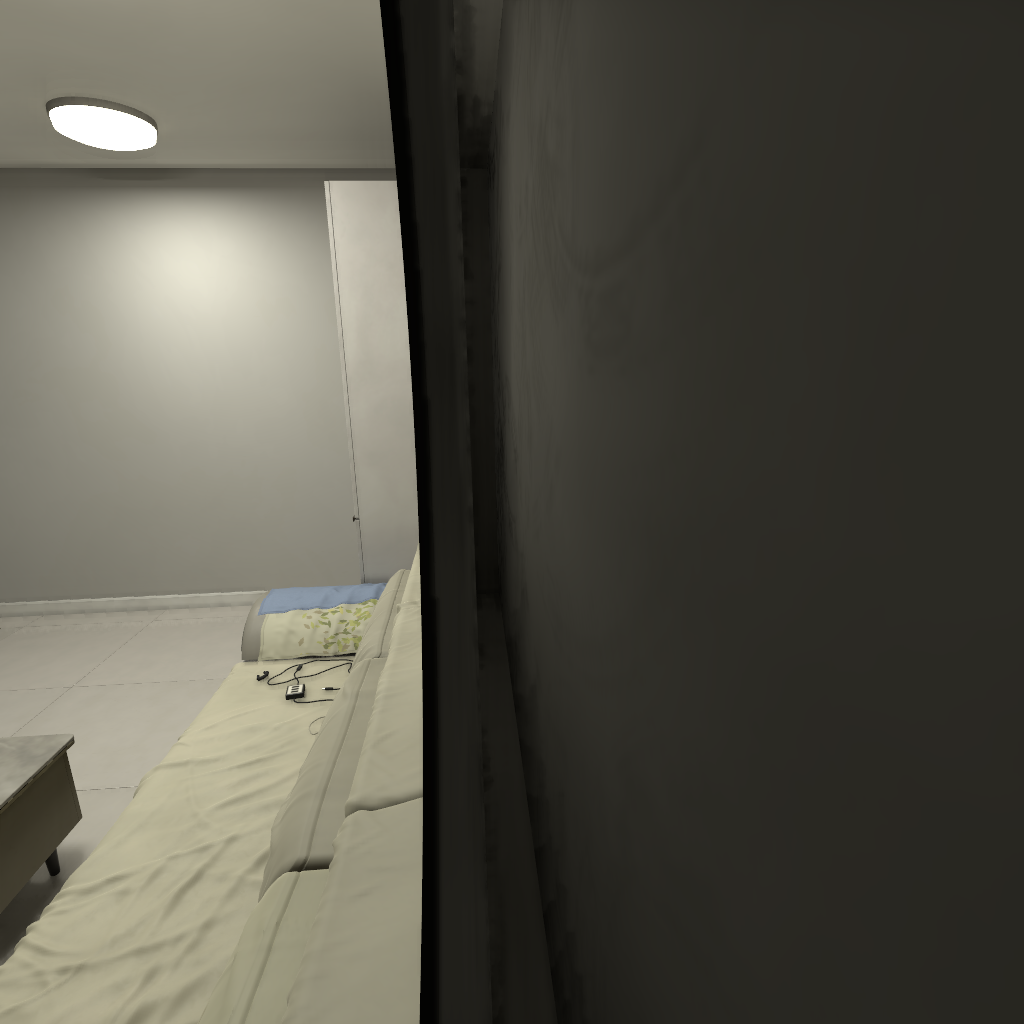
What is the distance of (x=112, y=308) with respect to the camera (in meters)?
3.459

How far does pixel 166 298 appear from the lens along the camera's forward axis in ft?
11.375

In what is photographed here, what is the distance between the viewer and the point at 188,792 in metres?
1.627

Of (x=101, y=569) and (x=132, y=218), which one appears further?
(x=101, y=569)

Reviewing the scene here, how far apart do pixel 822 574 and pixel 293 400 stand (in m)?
3.804

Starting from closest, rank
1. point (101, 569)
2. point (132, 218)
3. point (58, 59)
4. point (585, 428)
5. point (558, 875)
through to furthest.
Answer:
point (585, 428) → point (558, 875) → point (58, 59) → point (132, 218) → point (101, 569)

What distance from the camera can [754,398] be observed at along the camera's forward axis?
320 mm

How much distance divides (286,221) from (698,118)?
3669 mm

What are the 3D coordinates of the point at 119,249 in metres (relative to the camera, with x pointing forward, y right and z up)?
(3.384, -2.305, 1.542)

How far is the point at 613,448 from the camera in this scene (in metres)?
0.641

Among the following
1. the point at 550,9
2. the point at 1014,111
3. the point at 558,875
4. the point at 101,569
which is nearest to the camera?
the point at 1014,111

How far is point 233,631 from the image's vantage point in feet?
11.732

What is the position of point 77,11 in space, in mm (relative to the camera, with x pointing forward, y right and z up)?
(1858, -1401, 1614)

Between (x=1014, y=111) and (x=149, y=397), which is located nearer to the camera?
(x=1014, y=111)

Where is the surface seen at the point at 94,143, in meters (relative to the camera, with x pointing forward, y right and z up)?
(2.694, -1.952, 1.723)

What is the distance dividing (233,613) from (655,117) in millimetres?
4036

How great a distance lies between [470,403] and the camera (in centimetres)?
375.3

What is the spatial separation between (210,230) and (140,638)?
2.480 metres

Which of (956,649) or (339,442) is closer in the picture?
(956,649)

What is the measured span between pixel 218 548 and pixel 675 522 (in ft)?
13.160

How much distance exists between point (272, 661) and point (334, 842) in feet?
5.375

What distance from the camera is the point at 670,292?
1.459ft

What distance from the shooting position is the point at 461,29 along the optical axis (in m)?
2.003
